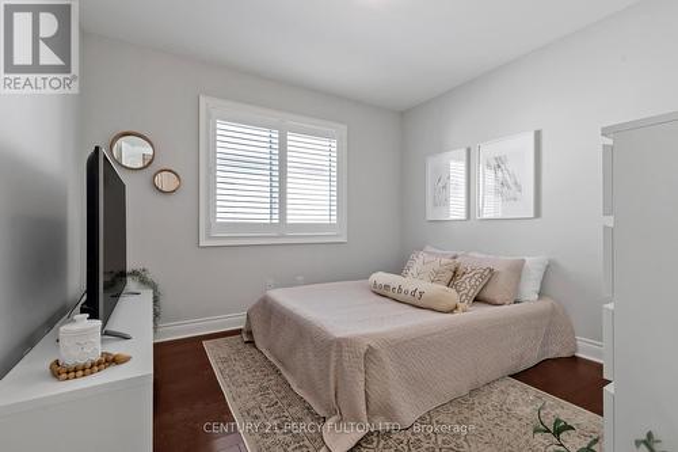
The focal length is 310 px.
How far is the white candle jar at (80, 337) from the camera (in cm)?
104.7
